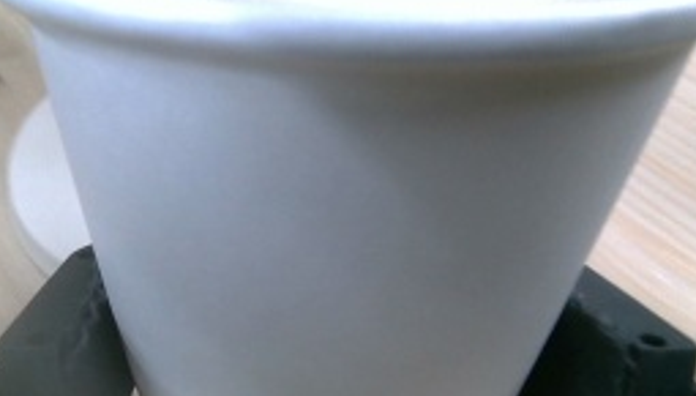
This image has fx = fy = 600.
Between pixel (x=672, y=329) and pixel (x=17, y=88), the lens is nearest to pixel (x=672, y=329).
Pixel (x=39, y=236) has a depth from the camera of 15.0 centimeters.
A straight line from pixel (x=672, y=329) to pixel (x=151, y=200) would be 6.3 centimeters long.
